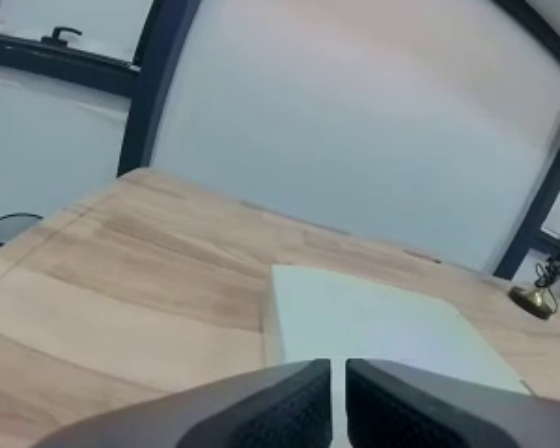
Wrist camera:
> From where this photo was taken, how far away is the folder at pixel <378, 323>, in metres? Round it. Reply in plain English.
From the viewpoint of this photo, the folder at pixel <378, 323> is 0.23 meters away.
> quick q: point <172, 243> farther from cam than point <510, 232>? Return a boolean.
False
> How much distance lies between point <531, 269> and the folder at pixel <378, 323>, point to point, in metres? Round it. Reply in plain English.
The segment joining point <531, 269> and the folder at pixel <378, 323> has a length of 1.47 meters.
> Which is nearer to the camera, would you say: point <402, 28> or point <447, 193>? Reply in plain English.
The nearer to the camera, of point <402, 28> and point <447, 193>, is point <402, 28>.
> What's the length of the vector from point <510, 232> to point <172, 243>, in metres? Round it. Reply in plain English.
Taking depth into account, point <510, 232> and point <172, 243> are 1.38 meters apart.
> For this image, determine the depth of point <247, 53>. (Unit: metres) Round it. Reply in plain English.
Point <247, 53> appears at a camera distance of 0.81 meters.
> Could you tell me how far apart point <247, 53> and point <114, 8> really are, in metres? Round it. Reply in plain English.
Point <247, 53> and point <114, 8> sit about 0.47 meters from each other.
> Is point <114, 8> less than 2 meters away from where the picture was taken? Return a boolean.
True
